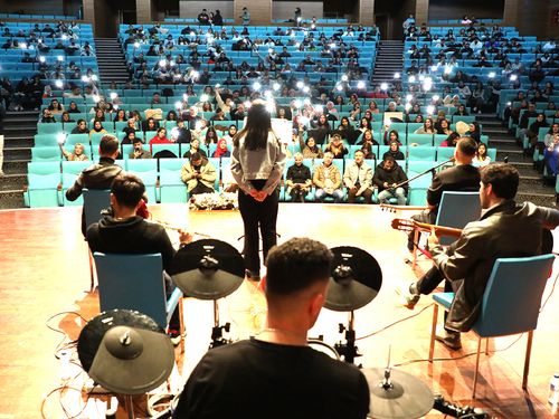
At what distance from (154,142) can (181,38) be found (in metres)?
8.19

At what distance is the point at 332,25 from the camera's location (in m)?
19.2

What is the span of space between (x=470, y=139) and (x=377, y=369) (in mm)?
2282

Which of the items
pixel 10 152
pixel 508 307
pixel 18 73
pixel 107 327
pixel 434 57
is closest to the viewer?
pixel 107 327

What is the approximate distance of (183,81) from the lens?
41.5 ft

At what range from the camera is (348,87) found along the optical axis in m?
12.8

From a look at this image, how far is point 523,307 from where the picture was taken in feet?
8.70

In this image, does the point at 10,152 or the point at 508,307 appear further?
the point at 10,152

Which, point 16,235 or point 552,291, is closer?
point 552,291

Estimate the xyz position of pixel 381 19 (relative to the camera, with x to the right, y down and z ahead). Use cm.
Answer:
(418, -779, 2158)

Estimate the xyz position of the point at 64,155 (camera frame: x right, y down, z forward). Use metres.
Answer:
(-3.21, -0.80, 7.59)

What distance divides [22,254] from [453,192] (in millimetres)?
3849

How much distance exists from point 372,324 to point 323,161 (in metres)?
3.96

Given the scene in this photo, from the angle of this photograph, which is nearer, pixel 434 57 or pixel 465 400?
pixel 465 400

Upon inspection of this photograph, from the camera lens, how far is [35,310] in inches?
143

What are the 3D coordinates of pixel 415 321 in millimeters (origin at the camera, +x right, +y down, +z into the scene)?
(926, 765, 3613)

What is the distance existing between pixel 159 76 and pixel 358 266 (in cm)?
1151

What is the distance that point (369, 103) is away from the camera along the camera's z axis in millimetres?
11448

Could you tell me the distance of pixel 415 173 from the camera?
7376 millimetres

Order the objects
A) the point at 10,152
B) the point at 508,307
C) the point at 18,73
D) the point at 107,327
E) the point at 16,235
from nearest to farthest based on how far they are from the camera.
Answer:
the point at 107,327 → the point at 508,307 → the point at 16,235 → the point at 10,152 → the point at 18,73

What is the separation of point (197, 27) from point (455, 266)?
16.4m

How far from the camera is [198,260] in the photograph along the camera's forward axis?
7.81 feet

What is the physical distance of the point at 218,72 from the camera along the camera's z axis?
1335 cm
